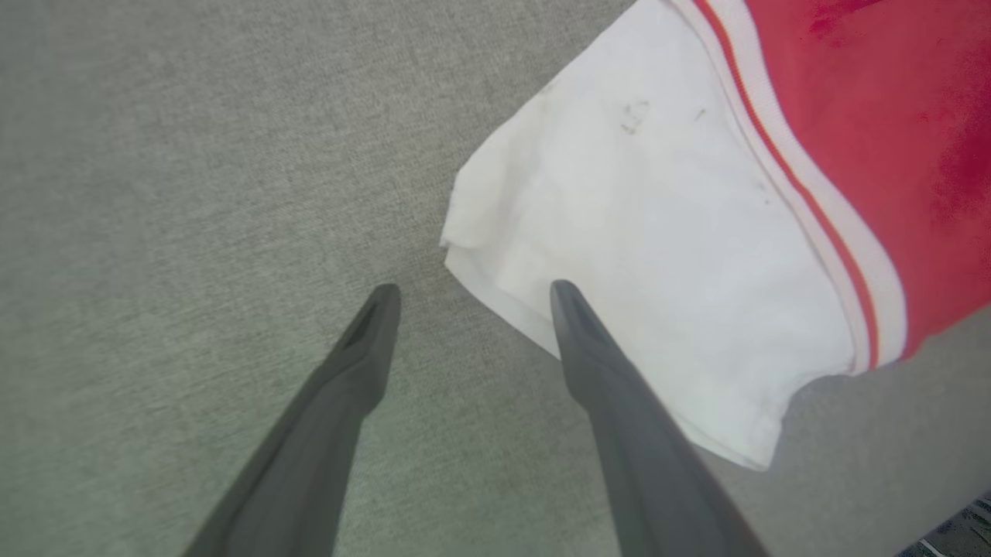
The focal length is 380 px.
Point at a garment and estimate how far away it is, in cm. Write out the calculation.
Position in the image: (645, 190)
Opposite edges: (576, 59), (862, 371)
Span in the image = sqrt((862 - 576)^2 + (371 - 59)^2) = 423 px
Physical span ≈ 13.9 cm
Distance from the camera = focal length * physical span / span in the image = 380 * 13.9 / 423 = 12.5 cm
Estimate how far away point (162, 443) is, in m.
0.11
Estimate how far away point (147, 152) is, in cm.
12.2
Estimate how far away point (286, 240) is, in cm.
12.0
